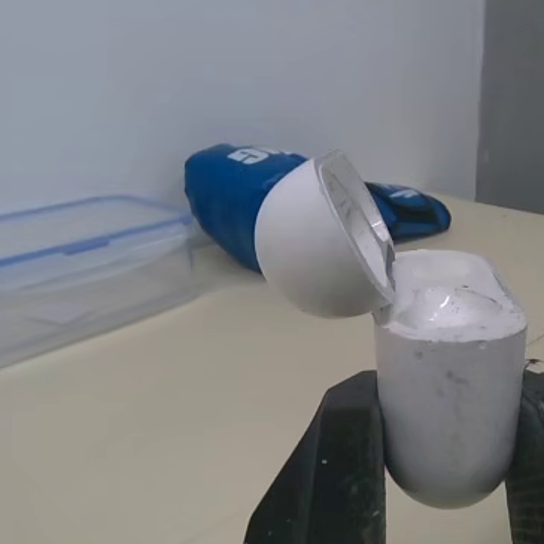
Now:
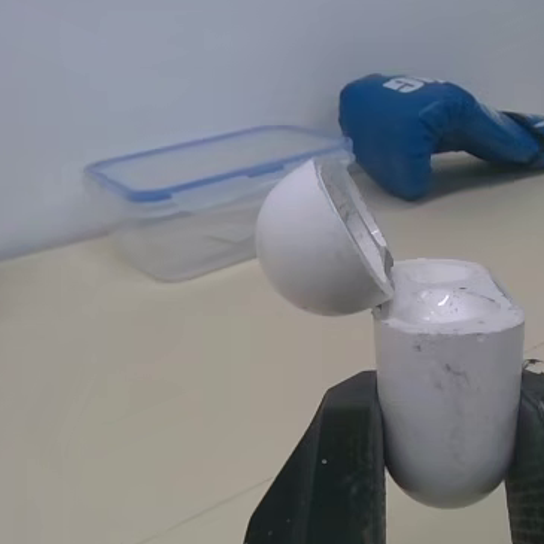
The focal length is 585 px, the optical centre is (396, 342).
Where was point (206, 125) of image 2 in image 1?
[30, 195]
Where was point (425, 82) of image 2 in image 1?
[270, 154]
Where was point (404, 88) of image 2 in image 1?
[248, 159]
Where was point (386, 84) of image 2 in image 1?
[231, 155]
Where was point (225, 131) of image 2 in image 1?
[54, 202]
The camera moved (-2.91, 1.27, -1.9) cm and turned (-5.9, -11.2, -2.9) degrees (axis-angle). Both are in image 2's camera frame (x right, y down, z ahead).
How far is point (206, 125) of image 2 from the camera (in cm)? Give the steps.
Match in image 1: (30, 195)
Lens distortion: too large to triangulate
Depth by eye ≈ 58.9 cm
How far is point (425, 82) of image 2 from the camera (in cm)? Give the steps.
Match in image 1: (270, 154)
Lens distortion: small
Corrected for the turn = (270, 154) rotated by (5.9, 11.2, 2.9) degrees = (395, 86)
Shift in x = 395 - 425 = -30 px
Pixels from centre = 395 - 396 = -1 px
Depth = (focal length * move right - pixels from centre * move ahead) / shift = (585 * (-2.91) - (-1) * (-1.9)) / (-30) = (-1702.35 - 1.9) / (-30) = -1704.25 / (-30) = 56.8 cm
